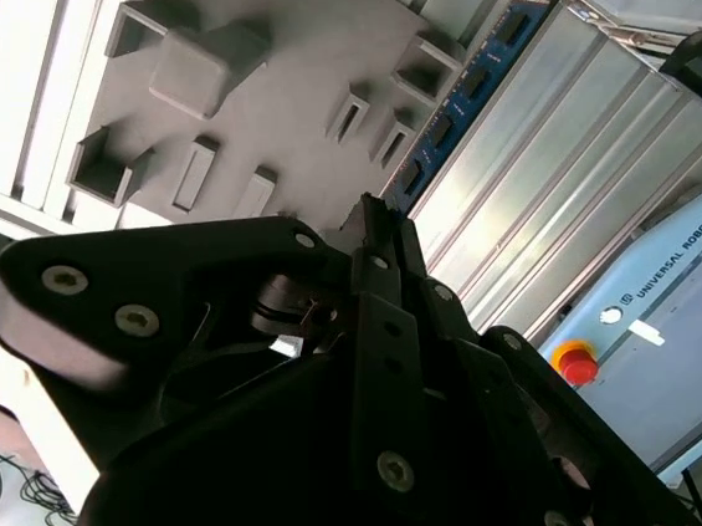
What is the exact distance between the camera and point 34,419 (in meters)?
0.073

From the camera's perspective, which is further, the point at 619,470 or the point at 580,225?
the point at 580,225

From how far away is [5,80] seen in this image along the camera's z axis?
0.335 m

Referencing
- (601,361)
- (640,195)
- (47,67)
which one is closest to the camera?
(47,67)

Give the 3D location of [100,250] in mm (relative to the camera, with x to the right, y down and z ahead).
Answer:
(-43, -2, 83)

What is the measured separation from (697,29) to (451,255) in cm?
22.8

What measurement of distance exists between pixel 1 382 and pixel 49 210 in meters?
0.364

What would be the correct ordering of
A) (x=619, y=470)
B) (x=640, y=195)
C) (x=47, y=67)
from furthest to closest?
1. (x=640, y=195)
2. (x=47, y=67)
3. (x=619, y=470)

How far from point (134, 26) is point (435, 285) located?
0.876 feet

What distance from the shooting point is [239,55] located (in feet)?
0.792

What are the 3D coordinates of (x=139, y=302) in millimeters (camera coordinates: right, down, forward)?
(-34, 6, 78)

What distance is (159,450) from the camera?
0.198 feet

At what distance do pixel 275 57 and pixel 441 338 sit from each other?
27.2 centimetres

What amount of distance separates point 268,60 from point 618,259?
296mm

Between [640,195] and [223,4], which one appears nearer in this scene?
[223,4]

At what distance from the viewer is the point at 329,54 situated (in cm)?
32.5

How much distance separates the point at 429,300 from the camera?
12.6 cm

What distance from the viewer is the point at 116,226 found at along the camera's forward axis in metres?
0.399

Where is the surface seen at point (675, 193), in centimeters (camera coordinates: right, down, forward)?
(25.2, -5.4, 38.1)

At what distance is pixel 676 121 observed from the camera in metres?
0.355

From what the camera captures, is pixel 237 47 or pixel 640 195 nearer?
pixel 237 47

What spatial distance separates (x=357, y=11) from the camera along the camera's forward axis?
314mm

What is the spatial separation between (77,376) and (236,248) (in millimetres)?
41
